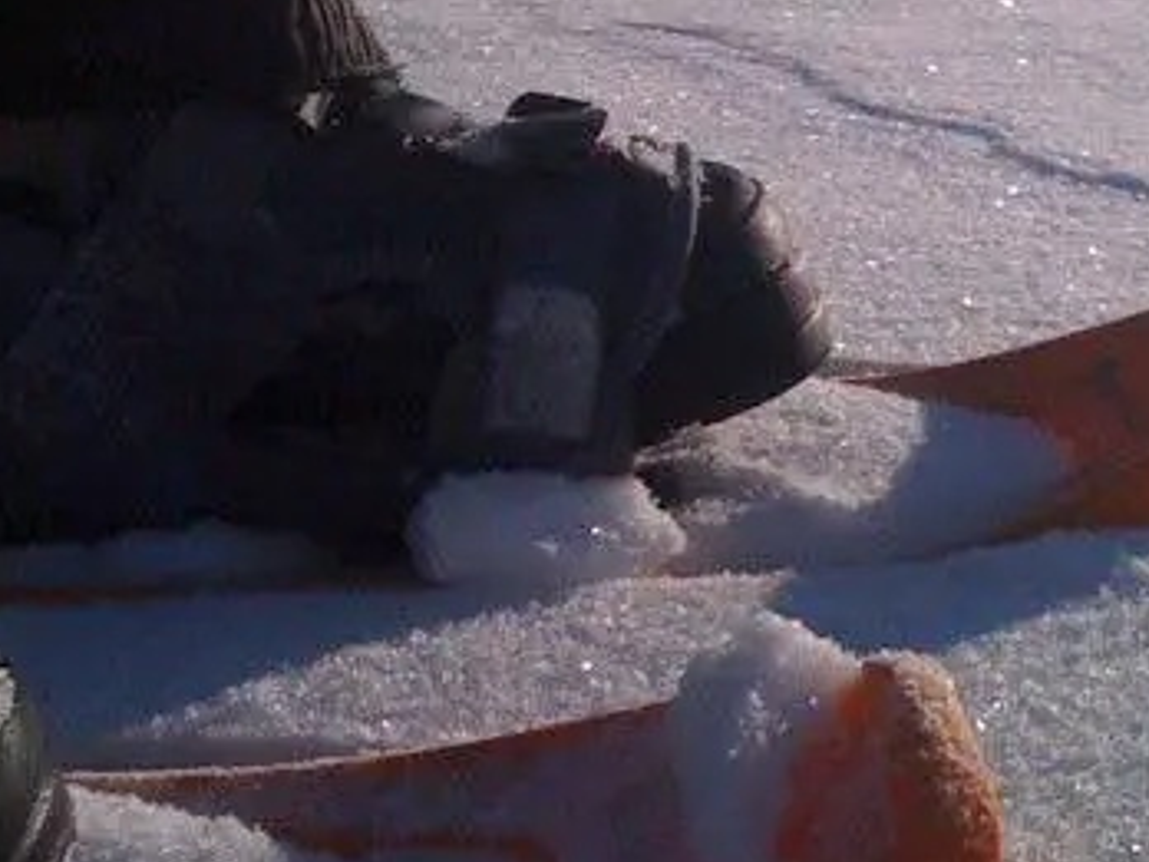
**How much distance lies between the hiking boot at [718, 282] and the surface at [252, 622], point to point?**
Approx. 19.8 cm

**For this image, is the hiking boot at [718, 282] less than 150 cm away from the camera? Return a boolean.**
True

**Could you figure out which of the surface at [638, 767] and the surface at [510, 189] is farther away?**
The surface at [510, 189]

**What's the camera depth reading for the surface at [252, 622]?**
Approx. 110.1 cm

**What depth does the camera see the surface at [516, 285] at?**
Approx. 115.4 cm

